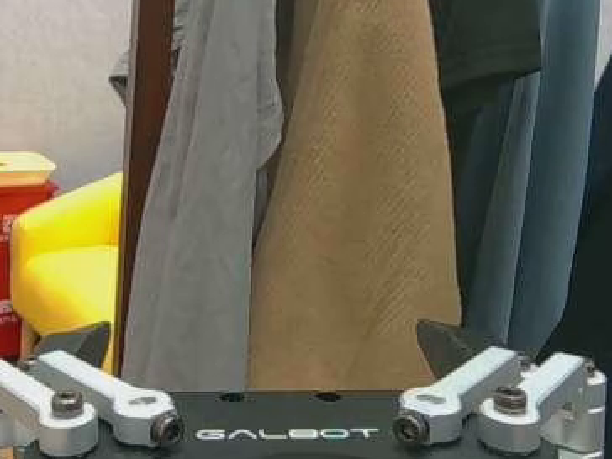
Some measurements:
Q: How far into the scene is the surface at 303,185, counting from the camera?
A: 0.47 meters.
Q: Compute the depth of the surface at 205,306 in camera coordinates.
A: 0.43 meters.
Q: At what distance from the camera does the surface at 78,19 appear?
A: 2.07 meters.
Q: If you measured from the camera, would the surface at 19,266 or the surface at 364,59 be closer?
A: The surface at 364,59.
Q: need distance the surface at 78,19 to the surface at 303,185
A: 1.88 meters.
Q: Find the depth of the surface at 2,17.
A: 1.91 meters.
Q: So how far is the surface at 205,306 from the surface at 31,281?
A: 1.54 meters.
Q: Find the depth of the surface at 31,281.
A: 1.80 meters.
